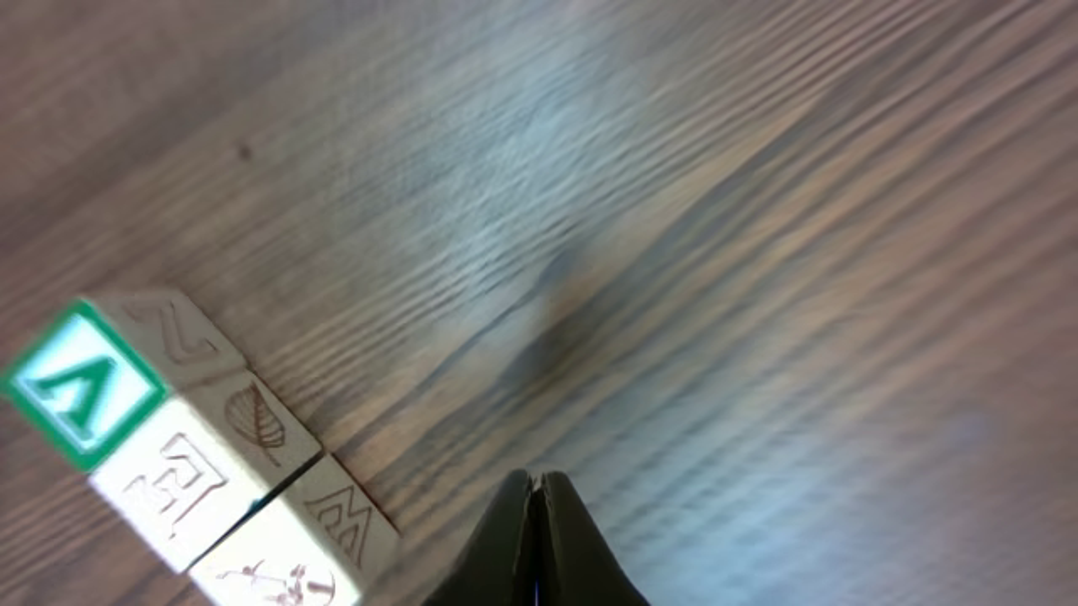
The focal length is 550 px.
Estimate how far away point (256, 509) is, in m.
0.123
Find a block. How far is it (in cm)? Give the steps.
Pixel: (223, 443)
Endpoints: (157, 411), (247, 511)
Apparent span = √((247 − 157)² + (511 − 411)²) = 135 px
Actual span ≈ 3.0 cm
Distance = focal length × actual span / apparent span = 550 × 3.0 / 135 = 12.2 cm
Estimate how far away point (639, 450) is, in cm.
14.6
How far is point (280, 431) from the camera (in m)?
0.140
